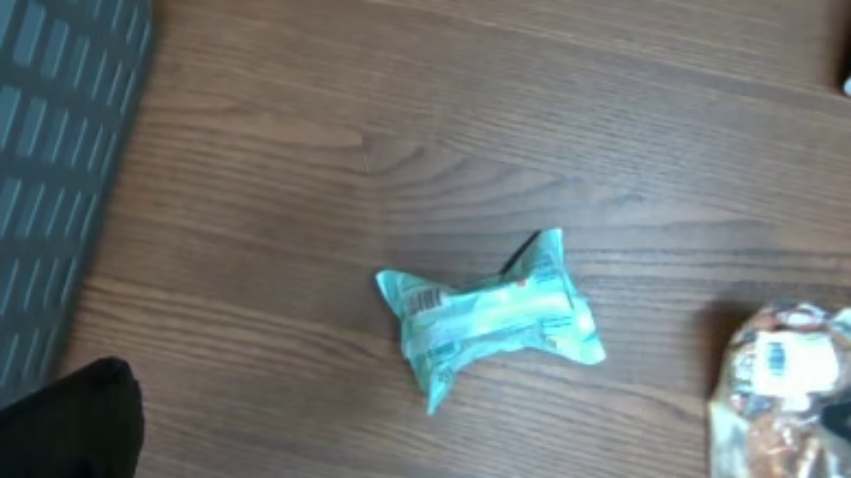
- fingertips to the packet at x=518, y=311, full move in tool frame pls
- 0.007 m right, 0.189 m down, 0.254 m forward
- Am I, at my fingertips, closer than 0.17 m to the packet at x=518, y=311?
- No
